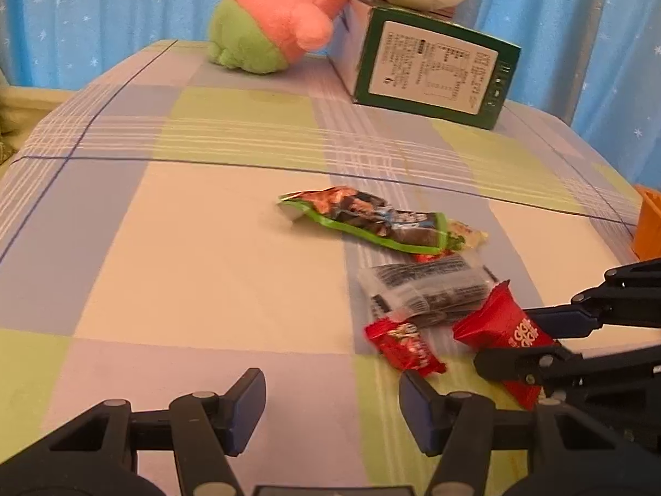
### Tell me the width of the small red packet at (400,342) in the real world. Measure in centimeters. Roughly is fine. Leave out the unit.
2

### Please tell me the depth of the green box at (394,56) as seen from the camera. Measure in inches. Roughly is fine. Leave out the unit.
16

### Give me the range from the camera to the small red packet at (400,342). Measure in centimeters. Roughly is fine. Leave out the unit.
19

